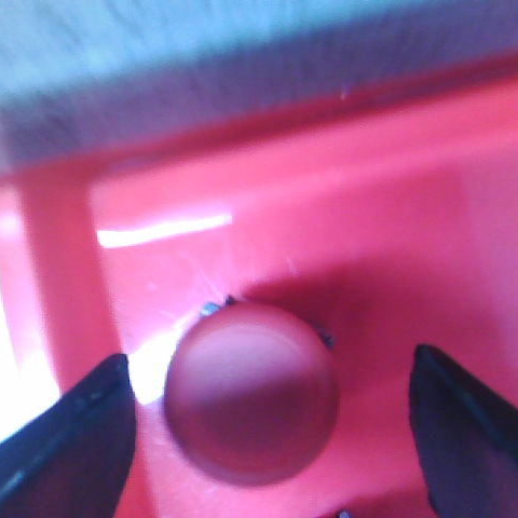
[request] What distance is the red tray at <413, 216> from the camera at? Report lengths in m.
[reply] ~0.192 m
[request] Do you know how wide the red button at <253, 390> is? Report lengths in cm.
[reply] ~3.9 cm
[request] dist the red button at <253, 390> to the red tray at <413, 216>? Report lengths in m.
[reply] ~0.103 m
